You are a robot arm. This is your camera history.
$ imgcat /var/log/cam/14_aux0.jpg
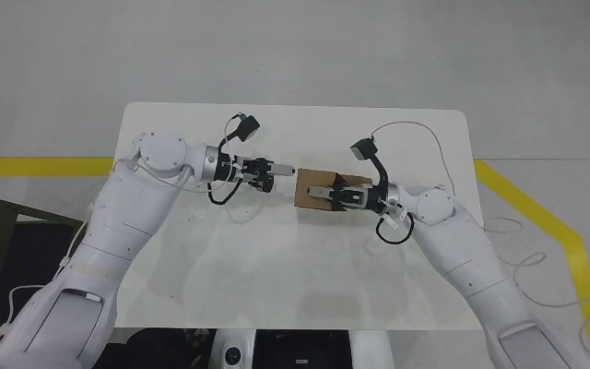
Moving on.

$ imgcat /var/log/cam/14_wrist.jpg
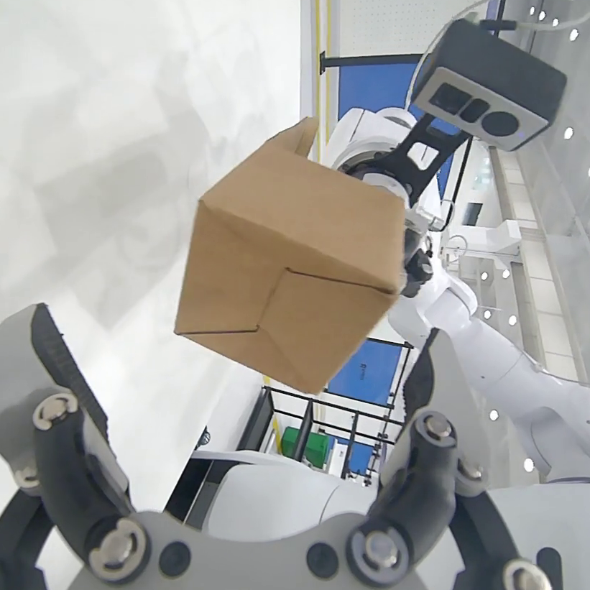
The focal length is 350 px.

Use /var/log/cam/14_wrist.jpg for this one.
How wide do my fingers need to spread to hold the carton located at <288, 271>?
roughly 8.4 centimeters
